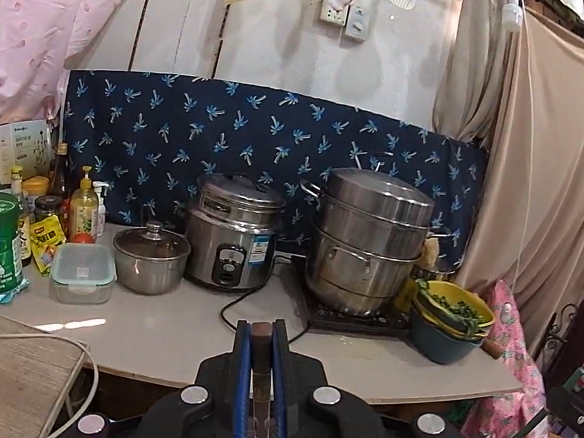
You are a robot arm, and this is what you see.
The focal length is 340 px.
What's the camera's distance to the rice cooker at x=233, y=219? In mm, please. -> 774 millimeters.
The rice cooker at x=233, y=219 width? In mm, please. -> 222 millimeters.
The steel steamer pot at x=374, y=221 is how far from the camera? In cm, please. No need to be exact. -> 69 centimeters.
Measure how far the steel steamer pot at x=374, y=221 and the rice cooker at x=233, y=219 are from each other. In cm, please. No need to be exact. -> 32 centimeters.
